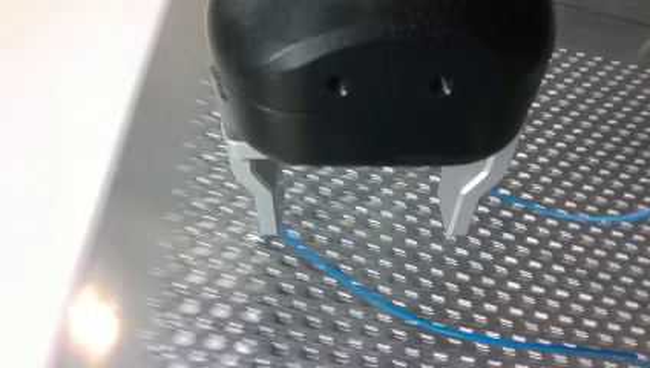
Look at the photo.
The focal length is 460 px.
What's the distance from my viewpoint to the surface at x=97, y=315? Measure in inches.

11.6

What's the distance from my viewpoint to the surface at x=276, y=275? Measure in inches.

12.9

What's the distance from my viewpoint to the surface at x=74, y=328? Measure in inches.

11.4

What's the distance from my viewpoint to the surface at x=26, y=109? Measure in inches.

13.5

